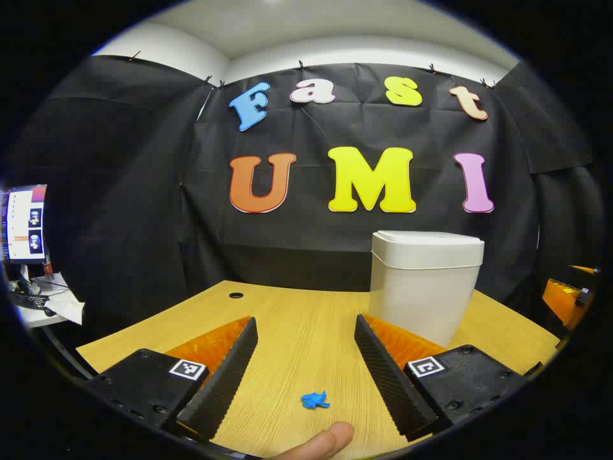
Tell which is farther away: the white bin seen at (x=423, y=284) or the light wooden worktop seen at (x=298, y=332).
[a] the white bin
[b] the light wooden worktop
[b] the light wooden worktop

Does the gap between the lens and pixel (x=299, y=123) exceed 2000 mm?
[a] Yes
[b] No
[b] No

Estimate the camera's range to pixel (x=334, y=376).
[a] 150 mm
[b] 462 mm
[c] 263 mm
[d] 812 mm
[c] 263 mm

Order pixel (x=433, y=142) and pixel (x=427, y=275) by distance to the camera: which is closest?
[a] pixel (x=427, y=275)
[b] pixel (x=433, y=142)
[a] pixel (x=427, y=275)

